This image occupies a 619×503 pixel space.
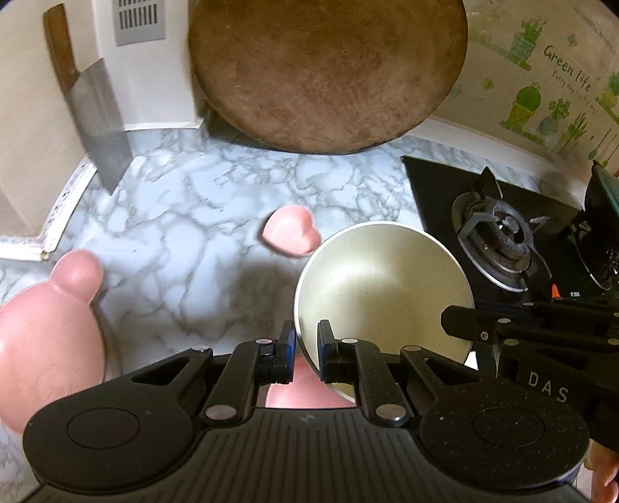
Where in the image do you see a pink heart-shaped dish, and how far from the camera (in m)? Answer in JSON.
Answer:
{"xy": [290, 234], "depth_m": 0.362}

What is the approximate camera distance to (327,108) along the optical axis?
1.248 ft

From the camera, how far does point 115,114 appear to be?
324 millimetres

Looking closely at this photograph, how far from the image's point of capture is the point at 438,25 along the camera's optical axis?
0.255 m

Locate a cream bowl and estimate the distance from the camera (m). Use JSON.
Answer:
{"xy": [383, 283], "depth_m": 0.190}

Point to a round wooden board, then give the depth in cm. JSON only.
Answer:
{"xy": [329, 74], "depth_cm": 33.0}

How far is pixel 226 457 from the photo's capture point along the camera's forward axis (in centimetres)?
4.5

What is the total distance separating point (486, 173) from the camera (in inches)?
16.88

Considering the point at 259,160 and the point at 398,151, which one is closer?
the point at 259,160

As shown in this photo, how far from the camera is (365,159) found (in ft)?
1.564

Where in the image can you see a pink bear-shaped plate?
(43, 329)

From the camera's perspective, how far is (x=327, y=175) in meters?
0.437

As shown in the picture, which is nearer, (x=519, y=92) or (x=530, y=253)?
(x=530, y=253)

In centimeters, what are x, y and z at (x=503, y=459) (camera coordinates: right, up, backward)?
(3.9, -4.0, -3.6)

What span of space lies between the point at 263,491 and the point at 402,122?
1.564ft

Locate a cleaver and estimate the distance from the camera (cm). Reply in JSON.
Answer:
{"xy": [97, 128], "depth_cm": 29.2}

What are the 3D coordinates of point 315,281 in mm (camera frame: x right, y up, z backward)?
(5, -14, -170)

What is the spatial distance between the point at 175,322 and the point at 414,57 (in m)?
0.446

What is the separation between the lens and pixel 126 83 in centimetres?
30.7

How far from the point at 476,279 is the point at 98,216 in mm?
550

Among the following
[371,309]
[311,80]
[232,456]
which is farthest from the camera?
[311,80]

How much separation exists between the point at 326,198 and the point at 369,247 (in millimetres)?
243
